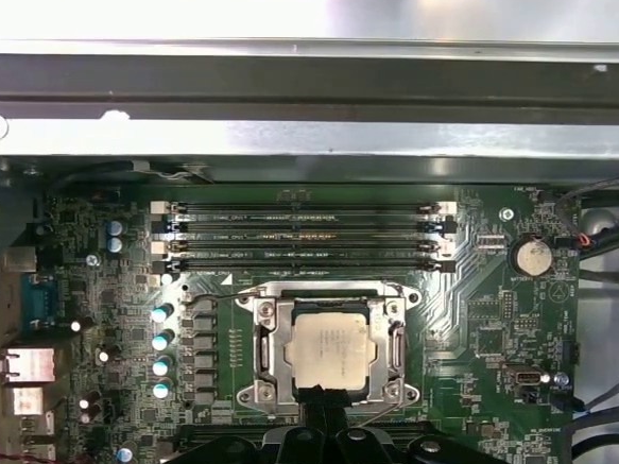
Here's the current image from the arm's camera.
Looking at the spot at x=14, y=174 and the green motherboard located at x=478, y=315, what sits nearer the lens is the spot at x=14, y=174.
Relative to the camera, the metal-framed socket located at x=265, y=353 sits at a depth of 23.0 cm.
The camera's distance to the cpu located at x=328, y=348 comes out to 22.9 cm.
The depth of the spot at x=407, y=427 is 23.7 cm.
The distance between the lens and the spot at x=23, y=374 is 19.9 cm.
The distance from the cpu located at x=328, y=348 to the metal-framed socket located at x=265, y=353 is 3.5 cm.
